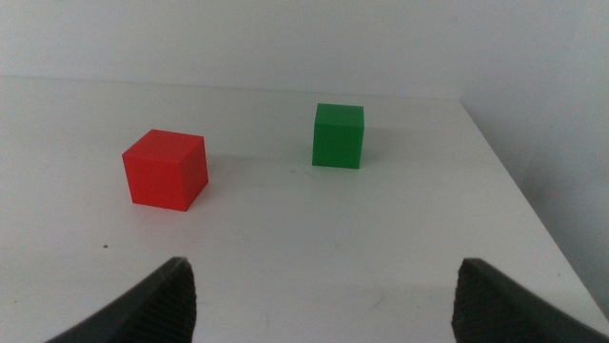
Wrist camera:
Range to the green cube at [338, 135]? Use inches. 17.2 inches
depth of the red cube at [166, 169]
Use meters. 0.366 meters
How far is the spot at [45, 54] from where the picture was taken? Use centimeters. 61.7 centimeters
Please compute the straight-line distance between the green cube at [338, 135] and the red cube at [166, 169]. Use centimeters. 17.1 centimeters
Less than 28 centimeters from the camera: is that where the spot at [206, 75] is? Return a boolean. false
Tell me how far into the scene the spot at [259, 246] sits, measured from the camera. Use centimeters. 35.1 centimeters
